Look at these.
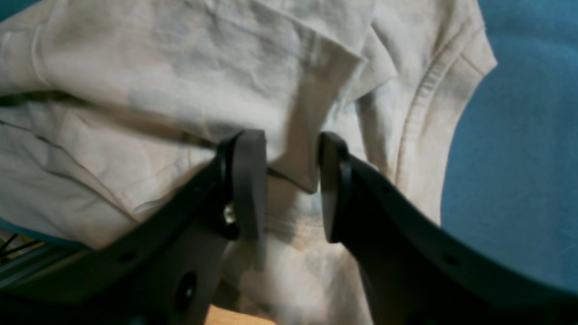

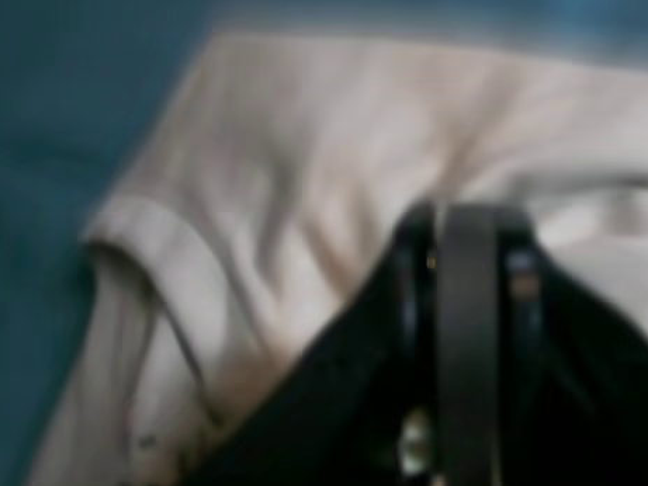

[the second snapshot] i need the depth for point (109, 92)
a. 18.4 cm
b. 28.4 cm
b
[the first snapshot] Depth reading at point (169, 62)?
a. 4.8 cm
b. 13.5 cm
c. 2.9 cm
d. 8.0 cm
b
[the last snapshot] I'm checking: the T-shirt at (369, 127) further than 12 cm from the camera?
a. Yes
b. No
a
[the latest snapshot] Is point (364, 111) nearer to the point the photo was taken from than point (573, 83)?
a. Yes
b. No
b
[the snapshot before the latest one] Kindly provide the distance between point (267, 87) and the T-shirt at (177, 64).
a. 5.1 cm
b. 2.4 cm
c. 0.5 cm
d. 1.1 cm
a
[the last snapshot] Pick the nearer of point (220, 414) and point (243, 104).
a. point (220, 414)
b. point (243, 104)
a
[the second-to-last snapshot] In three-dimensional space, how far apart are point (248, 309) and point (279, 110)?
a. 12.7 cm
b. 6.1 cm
a
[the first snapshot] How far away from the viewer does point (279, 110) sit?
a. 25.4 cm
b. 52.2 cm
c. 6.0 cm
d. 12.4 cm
d
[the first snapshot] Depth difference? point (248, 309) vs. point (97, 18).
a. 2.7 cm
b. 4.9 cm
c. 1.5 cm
a
